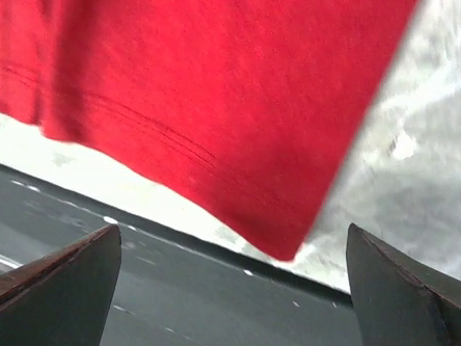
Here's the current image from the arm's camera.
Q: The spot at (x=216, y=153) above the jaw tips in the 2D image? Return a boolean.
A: True
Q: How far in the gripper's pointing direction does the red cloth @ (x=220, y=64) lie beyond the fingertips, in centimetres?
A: About 4.9 centimetres
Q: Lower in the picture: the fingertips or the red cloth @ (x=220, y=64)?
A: The fingertips
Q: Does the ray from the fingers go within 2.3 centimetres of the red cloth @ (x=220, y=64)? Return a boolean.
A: False
